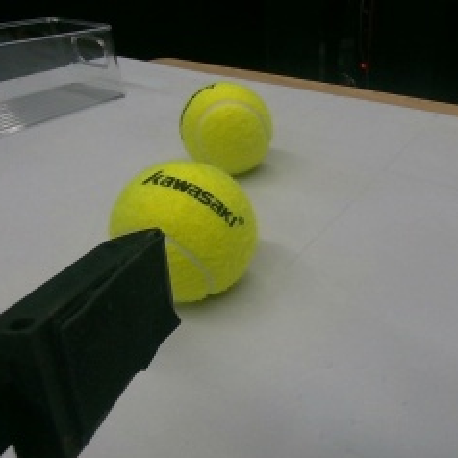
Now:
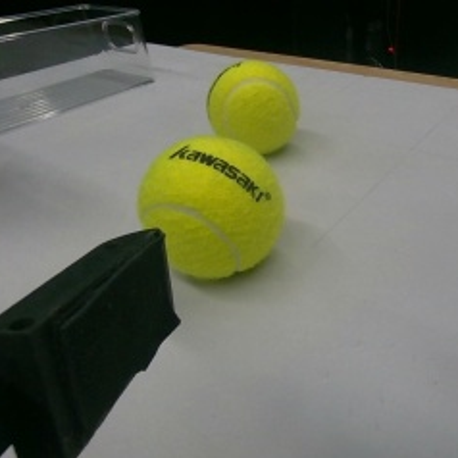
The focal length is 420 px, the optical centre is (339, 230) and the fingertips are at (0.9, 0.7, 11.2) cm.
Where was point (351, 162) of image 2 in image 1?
[323, 183]
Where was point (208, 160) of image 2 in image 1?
[182, 186]
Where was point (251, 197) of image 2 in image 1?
[224, 222]
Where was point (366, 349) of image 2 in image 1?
[341, 369]
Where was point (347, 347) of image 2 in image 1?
[321, 368]
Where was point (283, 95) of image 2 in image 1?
[257, 117]
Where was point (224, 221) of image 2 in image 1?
[198, 246]
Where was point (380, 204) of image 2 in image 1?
[351, 225]
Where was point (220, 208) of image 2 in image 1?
[193, 234]
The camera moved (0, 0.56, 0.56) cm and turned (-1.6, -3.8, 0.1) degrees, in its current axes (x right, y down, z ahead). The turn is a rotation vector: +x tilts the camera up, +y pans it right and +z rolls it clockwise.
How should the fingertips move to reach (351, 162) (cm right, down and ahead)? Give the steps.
Same point in image 1: (323, 183)
Lens distortion: small
Without the rotation = (323, 183) rotated by (1.6, 3.8, -0.1) degrees = (351, 171)
Shift in y = 171 - 162 = 9 px, too small to triangulate
Estimated depth ≈ 30.4 cm
Right of the camera = (x - centre x) * depth / focal length = (351 - 339) * 30.4 / 420 = 0.9 cm
Down from the camera = (y - centre y) * depth / focal length = (162 - 230) * 30.4 / 420 = -4.9 cm
From the fingertips = (right, down, depth) - fingertips = (0.9, -4.9, 30.4) - (0.9, 0.7, 11.2) = (0.0, -5.6, 19.2) cm
Would closing now pinch that exact spot? no
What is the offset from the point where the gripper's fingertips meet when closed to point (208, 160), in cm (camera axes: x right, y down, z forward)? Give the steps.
Same point in image 1: (182, 186)
Lens distortion: small
Without the rotation = (182, 186) rotated by (1.6, 3.8, -0.1) degrees = (212, 175)
Shift in y = 175 - 160 = 15 px
Pixels from centre = 175 - 230 = -55 px
Depth = (focal length * move down - pixels from centre * move ahead) / shift = (420 * 0.56 - (-55) * 0.56) / 15 = (235.2 - (-30.8)) / 15 = 266 / 15 = 17.7 cm
Right of the camera = (x - centre x) * depth / focal length = (208 - 339) * 17.7 / 420 = -5.5 cm
Down from the camera = (y - centre y) * depth / focal length = (160 - 230) * 17.7 / 420 = -3.0 cm
From the fingertips = (right, down, depth) - fingertips = (-5.5, -3.0, 17.7) - (0.9, 0.7, 11.2) = (-6.4, -3.7, 6.5) cm
Would closing now pinch that exact spot? no
